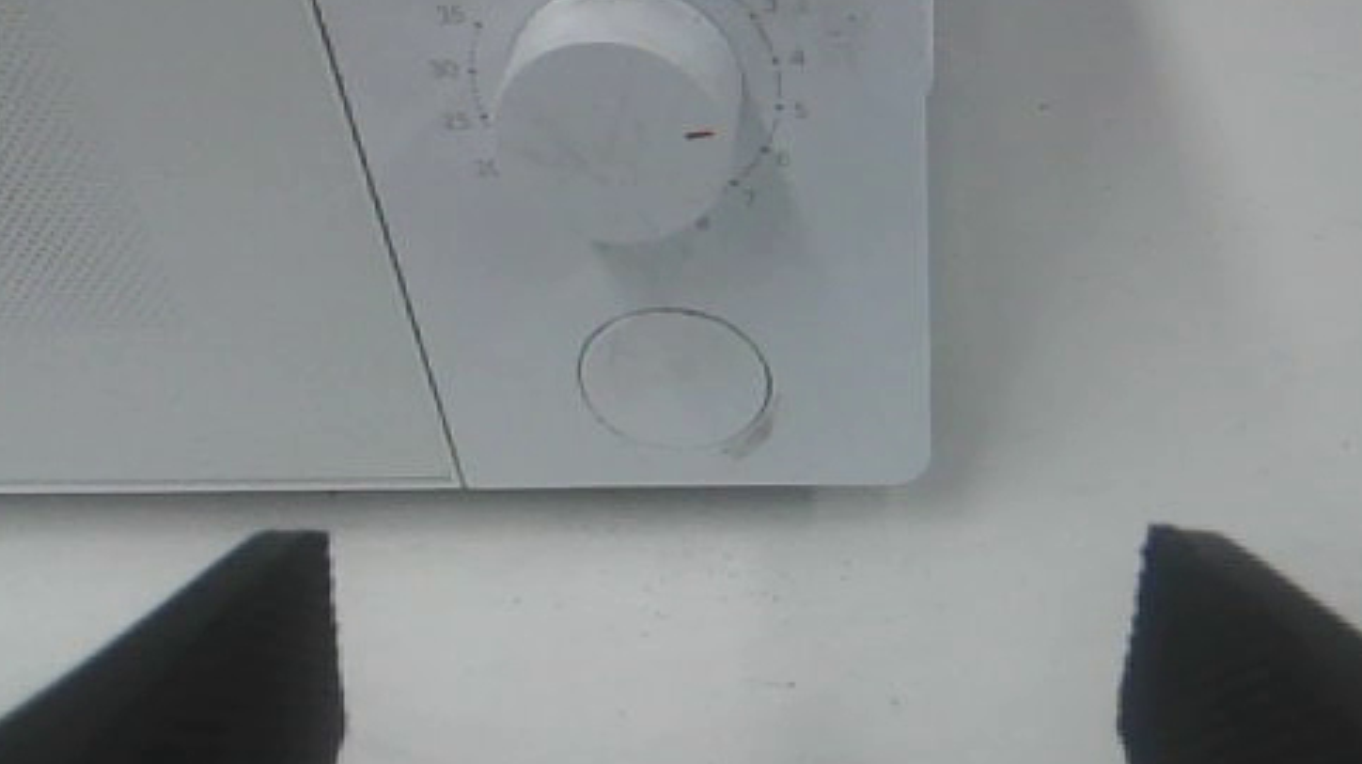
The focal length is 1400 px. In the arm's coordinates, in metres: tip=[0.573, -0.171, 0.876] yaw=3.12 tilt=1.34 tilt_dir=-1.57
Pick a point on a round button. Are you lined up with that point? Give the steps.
Round button: at (675, 379)
Where the gripper would land if lowered vertically: below the picture
Offset right in the picture ≈ -0.013 m
Offset up in the picture ≈ 0.119 m
Picture right, in the arm's axes = (cos(yaw), sin(yaw)) = (cos(3.12), sin(3.12)) = (-1.000, 0.022)
Picture up, in the arm's axes = (-sin(yaw), cos(yaw)) = (-0.022, -1.000)
Move = offset right × picture right + offset up × picture up = -0.013 × (-1.000, 0.022) + 0.119 × (-0.022, -1.000) = (0.010, -0.119) m
Target = tip + move = (0.573, -0.171) + (0.010, -0.119) = (0.583, -0.290) m
Length of the move = √(0.010² + (-0.119)²) = 0.119 m
Lined up (within 0.02 m)? 0.119 ≥ 0.02, so no
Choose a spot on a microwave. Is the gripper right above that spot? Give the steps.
Microwave: at (379, 60)
Where the gripper would land if lowered vertically: below the picture
Offset right in the picture ≈ -0.054 m
Offset up in the picture ≈ 0.119 m
Picture right, in the arm's axes = (cos(yaw), sin(yaw)) = (cos(3.12), sin(3.12)) = (-1.000, 0.022)
Picture up, in the arm's axes = (-sin(yaw), cos(yaw)) = (-0.022, -1.000)
Move = offset right × picture right + offset up × picture up = -0.054 × (-1.000, 0.022) + 0.119 × (-0.022, -1.000) = (0.051, -0.120) m
Target = tip + move = (0.573, -0.171) + (0.051, -0.120) = (0.624, -0.291) m
Length of the move = √(0.051² + (-0.120)²) = 0.130 m
Lined up (within 0.02 m)? 0.130 ≥ 0.02, so no
